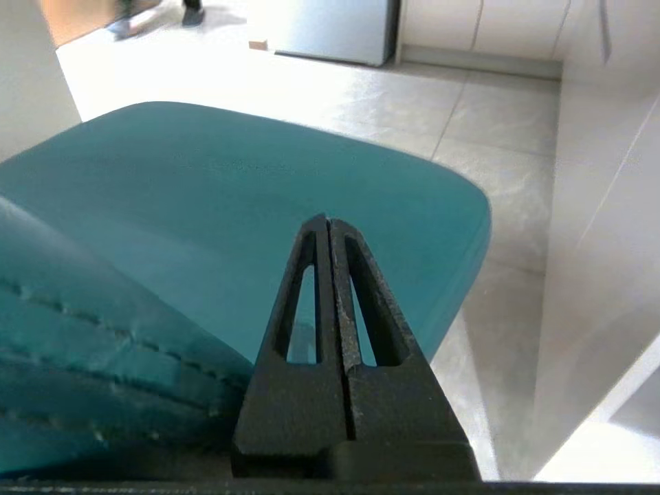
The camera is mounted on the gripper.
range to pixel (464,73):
1.9m.
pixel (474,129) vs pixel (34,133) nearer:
Pixel (34,133).
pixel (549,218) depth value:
1.2m.
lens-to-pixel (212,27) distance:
2.4m.
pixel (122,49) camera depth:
2.2m.
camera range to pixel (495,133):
1.6m.
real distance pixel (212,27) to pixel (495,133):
1.7m.
